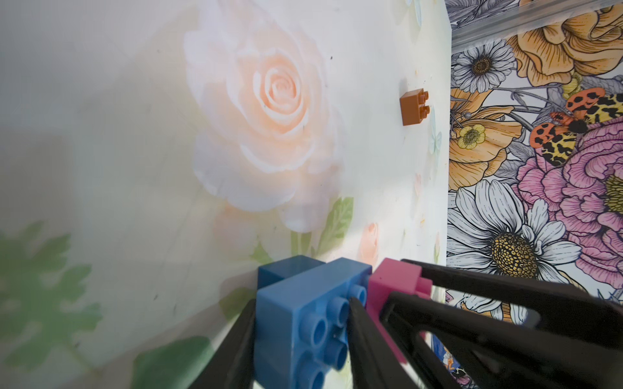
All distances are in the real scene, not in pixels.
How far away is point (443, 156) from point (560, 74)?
0.988 ft

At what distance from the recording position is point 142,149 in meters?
0.073

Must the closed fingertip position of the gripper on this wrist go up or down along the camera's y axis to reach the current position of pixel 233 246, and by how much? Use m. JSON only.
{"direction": "up", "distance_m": 0.026}

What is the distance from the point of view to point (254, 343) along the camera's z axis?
3.15 inches

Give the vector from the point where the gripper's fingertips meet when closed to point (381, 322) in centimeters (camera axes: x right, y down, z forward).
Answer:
(3.5, 0.8, 0.5)

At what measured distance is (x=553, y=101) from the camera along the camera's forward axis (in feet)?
1.586

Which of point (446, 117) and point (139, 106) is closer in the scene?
point (139, 106)

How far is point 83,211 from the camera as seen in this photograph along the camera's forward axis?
0.062 m

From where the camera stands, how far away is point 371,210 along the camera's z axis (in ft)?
0.685

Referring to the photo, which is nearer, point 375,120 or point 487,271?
point 375,120

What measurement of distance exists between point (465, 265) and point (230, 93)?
71.1cm

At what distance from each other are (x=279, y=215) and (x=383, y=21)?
224mm

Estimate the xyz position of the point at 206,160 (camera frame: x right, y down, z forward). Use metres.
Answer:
(-0.040, -0.011, 0.088)

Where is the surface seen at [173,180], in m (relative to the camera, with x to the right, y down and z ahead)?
(-0.048, -0.003, 0.080)

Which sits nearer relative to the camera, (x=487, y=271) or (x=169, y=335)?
(x=169, y=335)

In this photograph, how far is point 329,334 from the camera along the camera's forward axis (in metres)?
0.086

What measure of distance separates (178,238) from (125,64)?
2.22 inches

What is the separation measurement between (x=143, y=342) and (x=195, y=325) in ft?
0.056

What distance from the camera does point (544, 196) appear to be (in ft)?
1.607

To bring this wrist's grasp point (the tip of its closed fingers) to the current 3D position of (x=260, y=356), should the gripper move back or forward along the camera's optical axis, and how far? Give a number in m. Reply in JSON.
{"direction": "back", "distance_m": 0.017}

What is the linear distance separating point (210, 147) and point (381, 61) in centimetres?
20.4

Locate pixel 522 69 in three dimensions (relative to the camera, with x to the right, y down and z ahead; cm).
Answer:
(51.6, -26.3, 51.6)

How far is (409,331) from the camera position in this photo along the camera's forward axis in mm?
94

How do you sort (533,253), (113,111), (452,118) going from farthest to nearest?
(452,118) → (533,253) → (113,111)

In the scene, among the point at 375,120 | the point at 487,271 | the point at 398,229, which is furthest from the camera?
the point at 487,271

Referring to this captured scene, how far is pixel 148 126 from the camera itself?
0.241ft

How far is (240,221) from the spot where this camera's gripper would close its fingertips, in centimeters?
4.7
